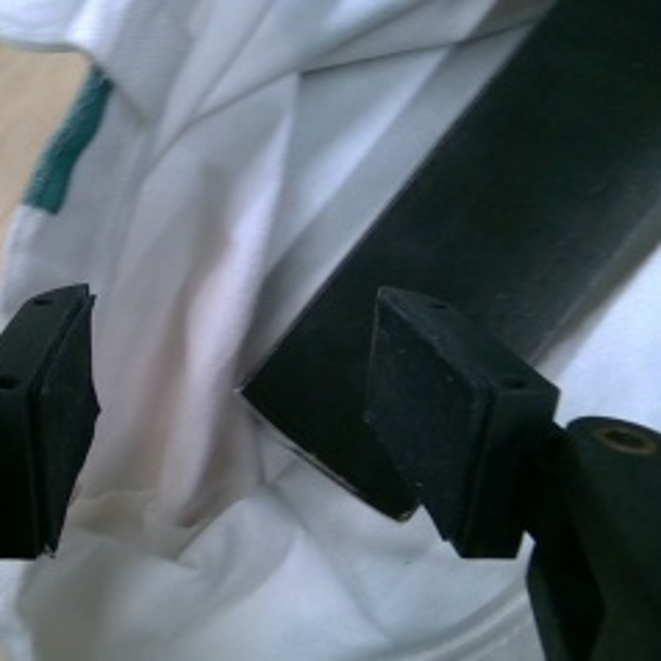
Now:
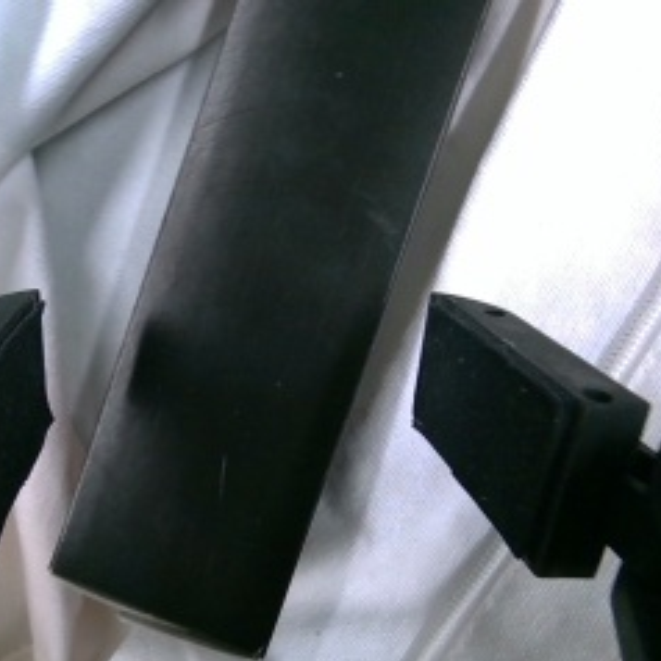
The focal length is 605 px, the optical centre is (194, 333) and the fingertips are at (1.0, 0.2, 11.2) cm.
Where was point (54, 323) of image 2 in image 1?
[269, 219]
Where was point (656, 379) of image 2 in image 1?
out of view
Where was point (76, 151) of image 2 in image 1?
[325, 90]
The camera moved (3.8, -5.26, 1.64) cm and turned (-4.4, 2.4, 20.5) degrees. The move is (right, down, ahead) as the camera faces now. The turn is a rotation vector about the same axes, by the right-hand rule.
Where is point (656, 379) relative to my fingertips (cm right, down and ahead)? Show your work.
In image 1: out of view, so can't triangulate
Estimated depth ≈ 13.2 cm
Right of the camera = (x − centre x) × depth / focal length = (656 − 194) × 13.2 / 605 = 10.1 cm
Down from the camera = (y − centre y) × depth / focal length = (379 − 333) × 13.2 / 605 = 1.0 cm
Offset = (right, down, depth) − fingertips = (10.1, 1.0, 13.2) − (1.0, 0.2, 11.2) = (9.1, 0.8, 2.0) cm
Would the fingertips close on that exact spot? no
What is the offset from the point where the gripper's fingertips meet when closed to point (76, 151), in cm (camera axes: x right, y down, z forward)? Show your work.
In image 1: (325, 90)
Lens distortion: small
Corrected for the turn = (325, 90) rotated by (4.4, -2.4, -20.5) degrees = (199, 9)
Shift in y = 9 − 151 = -142 px
Pixels from centre = 9 − 333 = -324 px
Depth = (focal length × move down − pixels from centre × move ahead) / shift = (605 × (-5.26) − (-324) × 1.64) / (-142) = (-3182.3 − (-531.36)) / (-142) = -2650.94 / (-142) = 18.7 cm
Right of the camera = (x − centre x) × depth / focal length = (76 − 194) × 18.7 / 605 = -3.6 cm
Down from the camera = (y − centre y) × depth / focal length = (151 − 333) × 18.7 / 605 = -5.6 cm
Offset = (right, down, depth) − fingertips = (-3.6, -5.6, 18.7) − (1.0, 0.2, 11.2) = (-4.6, -5.8, 7.5) cm
Would the fingertips close on that exact spot? no
